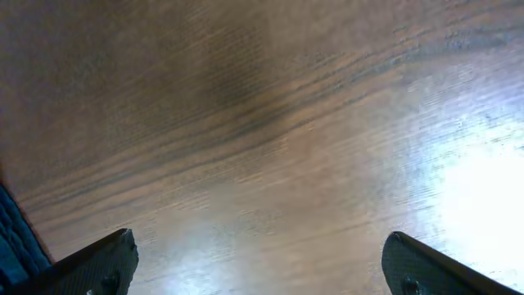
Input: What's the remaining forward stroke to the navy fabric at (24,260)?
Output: approximately 106 millimeters
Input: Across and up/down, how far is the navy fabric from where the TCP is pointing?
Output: left: 219 millimeters / down: 128 millimeters
